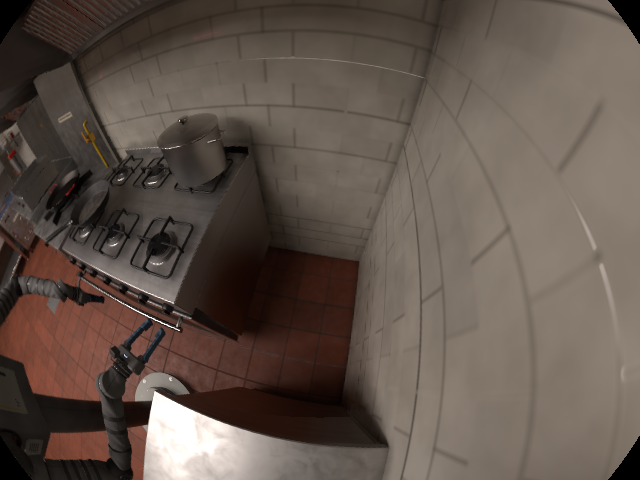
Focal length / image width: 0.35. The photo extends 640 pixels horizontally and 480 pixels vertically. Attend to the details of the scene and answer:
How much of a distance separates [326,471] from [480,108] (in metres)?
0.82

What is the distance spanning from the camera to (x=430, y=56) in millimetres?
493

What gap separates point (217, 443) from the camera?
345mm

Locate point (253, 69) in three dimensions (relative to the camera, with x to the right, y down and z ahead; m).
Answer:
(-0.241, -0.617, 0.631)

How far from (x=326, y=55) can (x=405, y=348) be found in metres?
0.90

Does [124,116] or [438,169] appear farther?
[124,116]

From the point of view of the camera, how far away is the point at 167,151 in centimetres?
59.8

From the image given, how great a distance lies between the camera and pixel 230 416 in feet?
1.51

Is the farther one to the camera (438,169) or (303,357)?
(303,357)

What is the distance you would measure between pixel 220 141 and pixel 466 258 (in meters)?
0.83

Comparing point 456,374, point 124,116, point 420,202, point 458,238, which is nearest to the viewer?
point 456,374

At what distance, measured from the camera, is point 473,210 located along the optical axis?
0.32 m

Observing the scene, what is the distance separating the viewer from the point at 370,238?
1336 mm

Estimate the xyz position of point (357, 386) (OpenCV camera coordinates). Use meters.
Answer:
(0.168, 0.657, 0.857)

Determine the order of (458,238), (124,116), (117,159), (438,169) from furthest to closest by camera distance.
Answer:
(117,159)
(124,116)
(438,169)
(458,238)

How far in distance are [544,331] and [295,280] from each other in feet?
4.88

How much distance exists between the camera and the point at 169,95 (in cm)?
71.2

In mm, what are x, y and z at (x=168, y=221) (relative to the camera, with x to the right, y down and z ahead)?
(-531, -65, 668)

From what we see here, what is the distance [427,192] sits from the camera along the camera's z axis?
1.753ft

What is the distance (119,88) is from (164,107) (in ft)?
1.12

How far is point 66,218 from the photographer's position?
2.523ft

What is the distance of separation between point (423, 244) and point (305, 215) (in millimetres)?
874

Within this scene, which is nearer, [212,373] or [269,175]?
[269,175]
